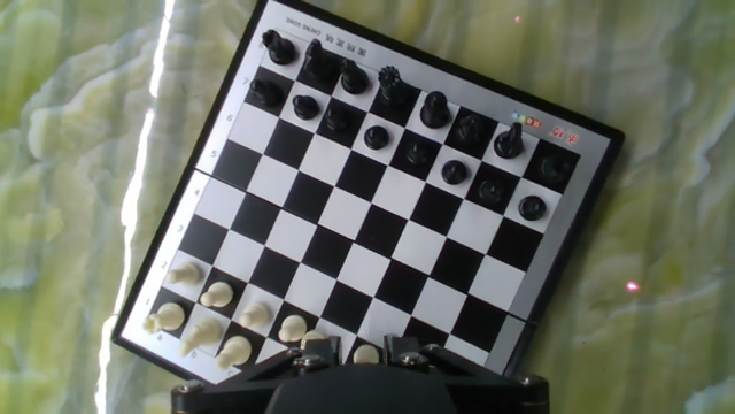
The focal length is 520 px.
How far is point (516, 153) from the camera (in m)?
0.27
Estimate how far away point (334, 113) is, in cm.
27.7
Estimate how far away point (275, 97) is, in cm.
28.3
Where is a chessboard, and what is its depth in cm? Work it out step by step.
Position in the image: (392, 183)
Edges: (190, 161), (540, 316)
Apparent size = sqrt((540 - 190)^2 + (316 - 161)^2) = 383 px
Actual size ≈ 20.8 cm
Distance from the camera = focal length * actual size / apparent size = 520 * 20.8 / 383 = 28.2 cm
